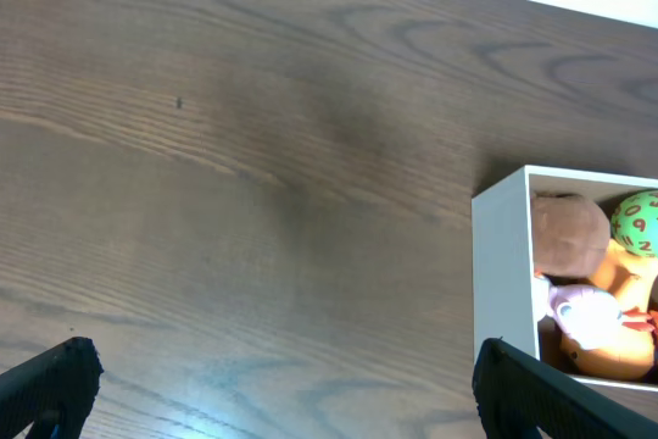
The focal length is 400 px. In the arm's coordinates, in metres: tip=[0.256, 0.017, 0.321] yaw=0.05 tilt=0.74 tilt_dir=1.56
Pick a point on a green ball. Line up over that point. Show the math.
Green ball: pixel (637, 221)
Spot straight below the gripper: (261, 340)
Gap right in the picture ≈ 0.349 m
Gap up in the picture ≈ 0.109 m
Picture right, in the arm's axes = (cos(yaw), sin(yaw)) = (cos(0.05), sin(0.05)) = (0.999, 0.050)
Picture up, in the arm's axes = (-sin(yaw), cos(yaw)) = (-0.050, 0.999)
Move = gap right * picture right + gap up * picture up = 0.349 * (0.999, 0.050) + 0.109 * (-0.050, 0.999) = (0.343, 0.126) m
Target = tip + move = (0.256, 0.017) + (0.343, 0.126) = (0.599, 0.143) m
Length of the move = sqrt(0.343^2 + 0.126^2) = 0.365 m
Lined up already (within 0.02 m)? 0.365 >= 0.02, so no
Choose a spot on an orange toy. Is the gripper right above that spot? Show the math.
Orange toy: pixel (626, 273)
Spot straight below the gripper: (261, 340)
Gap right in the picture ≈ 0.357 m
Gap up in the picture ≈ 0.064 m
Picture right, in the arm's axes = (cos(yaw), sin(yaw)) = (cos(0.05), sin(0.05)) = (0.999, 0.050)
Picture up, in the arm's axes = (-sin(yaw), cos(yaw)) = (-0.050, 0.999)
Move = gap right * picture right + gap up * picture up = 0.357 * (0.999, 0.050) + 0.064 * (-0.050, 0.999) = (0.353, 0.082) m
Target = tip + move = (0.256, 0.017) + (0.353, 0.082) = (0.609, 0.099) m
Length of the move = sqrt(0.353^2 + 0.082^2) = 0.362 m
Lined up (within 0.02 m)? 0.362 >= 0.02, so no
